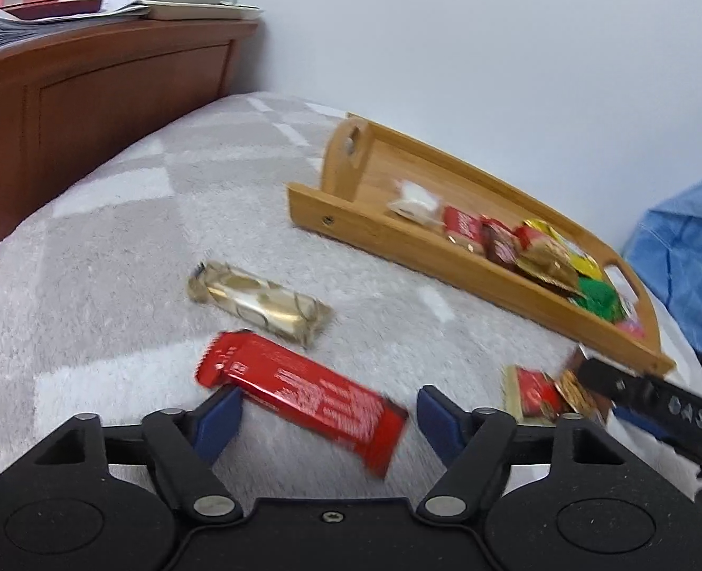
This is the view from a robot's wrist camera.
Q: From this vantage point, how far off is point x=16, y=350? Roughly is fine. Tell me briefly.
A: In camera coordinates, point x=16, y=350 has a depth of 135 millimetres.
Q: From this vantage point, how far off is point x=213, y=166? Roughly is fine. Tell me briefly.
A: In camera coordinates, point x=213, y=166 has a depth of 307 millimetres.
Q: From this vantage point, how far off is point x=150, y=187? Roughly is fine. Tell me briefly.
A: In camera coordinates, point x=150, y=187 has a depth of 260 millimetres.
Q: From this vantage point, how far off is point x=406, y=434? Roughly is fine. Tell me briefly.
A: In camera coordinates, point x=406, y=434 has a depth of 172 millimetres.
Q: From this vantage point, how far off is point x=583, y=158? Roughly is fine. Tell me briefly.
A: In camera coordinates, point x=583, y=158 has a depth of 611 millimetres.
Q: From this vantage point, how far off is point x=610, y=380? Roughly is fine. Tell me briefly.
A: In camera coordinates, point x=610, y=380 has a depth of 171 millimetres.
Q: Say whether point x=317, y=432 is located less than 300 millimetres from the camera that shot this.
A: yes
